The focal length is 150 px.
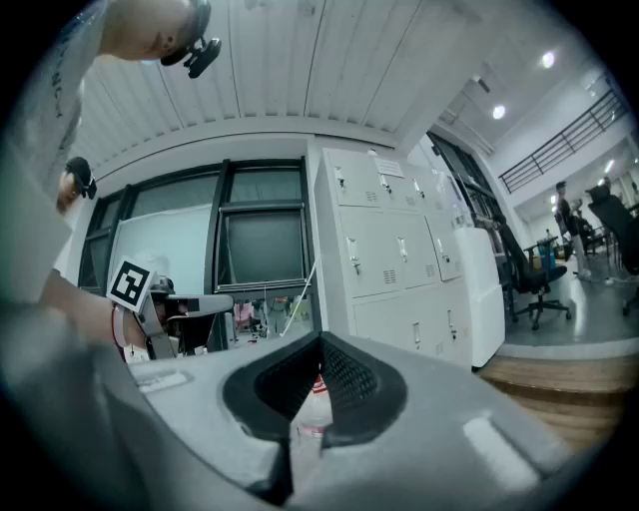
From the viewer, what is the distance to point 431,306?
690mm

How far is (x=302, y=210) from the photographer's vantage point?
4.935 feet

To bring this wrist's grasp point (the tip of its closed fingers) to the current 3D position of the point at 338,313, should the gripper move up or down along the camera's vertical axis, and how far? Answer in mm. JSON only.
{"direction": "down", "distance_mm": 239}

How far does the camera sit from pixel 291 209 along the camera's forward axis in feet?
4.933

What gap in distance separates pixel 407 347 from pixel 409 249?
513 mm

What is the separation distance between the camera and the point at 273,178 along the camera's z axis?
173.1cm

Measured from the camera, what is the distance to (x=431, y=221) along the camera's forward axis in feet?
2.800

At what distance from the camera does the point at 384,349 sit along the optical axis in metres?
0.077

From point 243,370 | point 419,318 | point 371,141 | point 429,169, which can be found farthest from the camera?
point 371,141

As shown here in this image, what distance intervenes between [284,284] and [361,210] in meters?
0.898

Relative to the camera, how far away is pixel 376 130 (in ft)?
5.330

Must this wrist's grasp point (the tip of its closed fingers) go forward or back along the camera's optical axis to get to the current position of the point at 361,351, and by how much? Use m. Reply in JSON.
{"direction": "back", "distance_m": 0.030}

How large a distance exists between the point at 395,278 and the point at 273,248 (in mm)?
1186

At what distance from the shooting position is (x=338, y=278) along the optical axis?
69.8 cm

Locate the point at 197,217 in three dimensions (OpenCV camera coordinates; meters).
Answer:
(-1.312, -0.417, 1.311)

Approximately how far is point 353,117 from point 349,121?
73mm

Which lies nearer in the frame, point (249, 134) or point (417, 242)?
point (417, 242)

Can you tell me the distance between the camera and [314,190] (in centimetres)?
119.9

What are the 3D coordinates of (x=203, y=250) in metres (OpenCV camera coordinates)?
(-1.132, -0.060, 1.237)

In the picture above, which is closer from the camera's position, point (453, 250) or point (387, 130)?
point (453, 250)

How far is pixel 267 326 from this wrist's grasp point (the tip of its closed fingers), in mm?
1451

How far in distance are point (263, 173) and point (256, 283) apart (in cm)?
141.1

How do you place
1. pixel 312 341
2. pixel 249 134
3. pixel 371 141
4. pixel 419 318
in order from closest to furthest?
pixel 312 341
pixel 419 318
pixel 249 134
pixel 371 141

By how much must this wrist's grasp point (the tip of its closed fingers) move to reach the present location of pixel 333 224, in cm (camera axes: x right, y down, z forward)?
(7.2, -21.0, 61.7)

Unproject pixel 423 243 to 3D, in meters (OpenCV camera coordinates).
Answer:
(0.610, -0.078, 0.788)

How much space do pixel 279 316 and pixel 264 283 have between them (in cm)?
34.7

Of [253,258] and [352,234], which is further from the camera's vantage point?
[253,258]
